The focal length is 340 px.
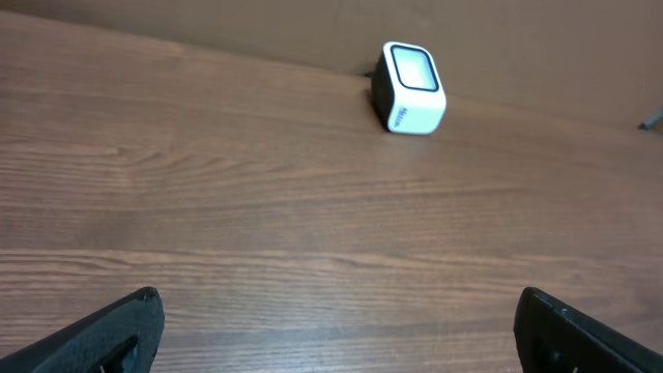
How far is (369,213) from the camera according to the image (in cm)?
37.9

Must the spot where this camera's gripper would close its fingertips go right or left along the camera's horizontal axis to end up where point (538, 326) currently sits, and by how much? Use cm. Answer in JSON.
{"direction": "right", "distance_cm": 4.9}

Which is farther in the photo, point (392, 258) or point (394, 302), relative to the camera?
point (392, 258)

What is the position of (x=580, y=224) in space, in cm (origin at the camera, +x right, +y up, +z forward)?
(35.5, -5.3, 47.7)

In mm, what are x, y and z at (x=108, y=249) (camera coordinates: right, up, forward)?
(-183, -50, 272)

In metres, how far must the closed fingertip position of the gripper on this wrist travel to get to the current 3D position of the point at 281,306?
0.20

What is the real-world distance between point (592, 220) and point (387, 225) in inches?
13.50

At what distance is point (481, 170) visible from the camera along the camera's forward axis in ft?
1.65

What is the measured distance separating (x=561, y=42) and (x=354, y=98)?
1.387ft

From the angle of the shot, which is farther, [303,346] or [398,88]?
[398,88]

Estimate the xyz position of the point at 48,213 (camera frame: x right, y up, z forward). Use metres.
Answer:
(-0.238, -0.022, 0.278)

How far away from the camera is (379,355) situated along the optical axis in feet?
0.90

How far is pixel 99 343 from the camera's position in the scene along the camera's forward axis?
6.6 cm

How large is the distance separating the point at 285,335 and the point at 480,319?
0.19m

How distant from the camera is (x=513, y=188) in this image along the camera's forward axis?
49.3 centimetres

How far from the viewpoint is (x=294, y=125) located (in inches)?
17.82

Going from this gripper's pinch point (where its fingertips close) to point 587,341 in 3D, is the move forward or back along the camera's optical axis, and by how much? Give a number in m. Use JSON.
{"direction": "back", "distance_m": 0.030}

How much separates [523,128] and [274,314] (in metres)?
0.60

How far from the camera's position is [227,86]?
1.552ft

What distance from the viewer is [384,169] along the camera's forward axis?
17.38 inches

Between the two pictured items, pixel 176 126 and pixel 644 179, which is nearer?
pixel 176 126

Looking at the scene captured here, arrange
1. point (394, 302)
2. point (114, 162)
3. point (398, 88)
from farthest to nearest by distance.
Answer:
point (398, 88) > point (114, 162) > point (394, 302)

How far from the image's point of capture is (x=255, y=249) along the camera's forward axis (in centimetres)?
30.9

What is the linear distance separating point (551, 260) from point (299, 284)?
316 millimetres

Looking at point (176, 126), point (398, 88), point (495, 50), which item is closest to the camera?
point (176, 126)

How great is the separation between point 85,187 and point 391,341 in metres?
0.31

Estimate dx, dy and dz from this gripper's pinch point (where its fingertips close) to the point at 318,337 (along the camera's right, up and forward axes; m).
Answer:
(-0.010, -0.087, 0.175)
